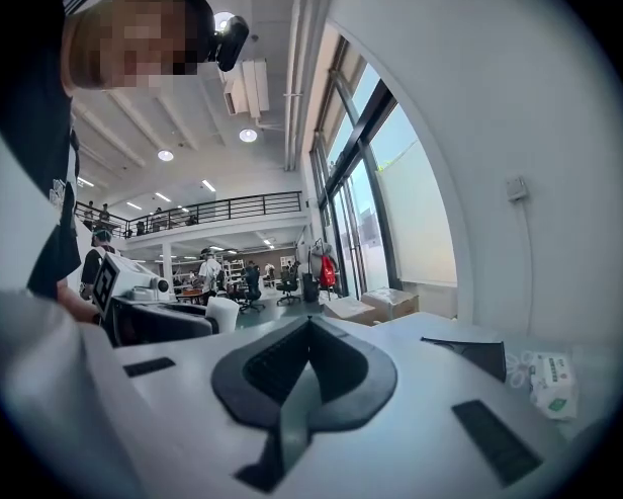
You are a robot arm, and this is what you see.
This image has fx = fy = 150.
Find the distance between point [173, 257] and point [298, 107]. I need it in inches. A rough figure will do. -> 244 in
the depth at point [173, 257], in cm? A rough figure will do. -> I'd say 443 cm.
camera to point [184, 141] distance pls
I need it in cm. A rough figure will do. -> Approximately 352 cm.
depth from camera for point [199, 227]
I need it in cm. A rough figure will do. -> Approximately 436 cm.
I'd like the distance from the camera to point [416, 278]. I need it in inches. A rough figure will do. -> Somewhere near 52 in.
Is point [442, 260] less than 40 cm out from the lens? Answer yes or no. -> No.
